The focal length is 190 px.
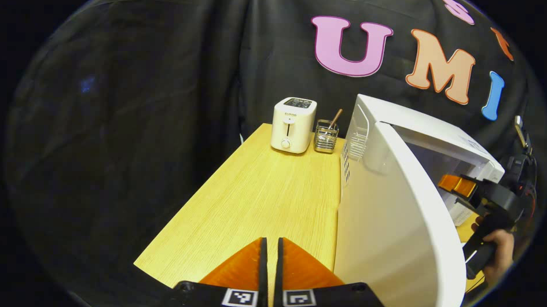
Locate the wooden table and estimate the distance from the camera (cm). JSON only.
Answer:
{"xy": [252, 198], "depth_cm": 40.5}

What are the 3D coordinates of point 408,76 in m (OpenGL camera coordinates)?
(0.520, 0.349, -0.512)

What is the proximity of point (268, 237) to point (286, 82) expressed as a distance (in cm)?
67.7

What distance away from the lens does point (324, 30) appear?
562 mm

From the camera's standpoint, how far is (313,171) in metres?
0.520

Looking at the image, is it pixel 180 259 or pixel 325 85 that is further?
pixel 325 85

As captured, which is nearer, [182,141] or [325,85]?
[182,141]

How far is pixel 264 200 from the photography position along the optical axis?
40.0 centimetres

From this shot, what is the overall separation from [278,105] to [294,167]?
223mm

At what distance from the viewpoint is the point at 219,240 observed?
0.294 meters

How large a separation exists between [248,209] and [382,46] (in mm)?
767

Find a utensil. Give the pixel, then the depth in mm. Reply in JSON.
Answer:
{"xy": [326, 135], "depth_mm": 610}

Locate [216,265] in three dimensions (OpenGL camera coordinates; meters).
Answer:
(-0.097, -0.212, -0.246)

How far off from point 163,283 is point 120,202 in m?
0.254

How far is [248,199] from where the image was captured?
400mm

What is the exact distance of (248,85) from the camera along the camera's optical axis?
0.749 metres

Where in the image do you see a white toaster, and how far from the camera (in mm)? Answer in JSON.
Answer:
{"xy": [293, 125], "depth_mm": 547}

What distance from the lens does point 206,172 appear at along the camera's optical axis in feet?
2.216

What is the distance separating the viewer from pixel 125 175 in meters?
0.333

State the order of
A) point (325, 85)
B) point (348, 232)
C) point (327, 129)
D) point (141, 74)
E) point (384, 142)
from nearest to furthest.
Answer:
point (384, 142) → point (348, 232) → point (141, 74) → point (327, 129) → point (325, 85)
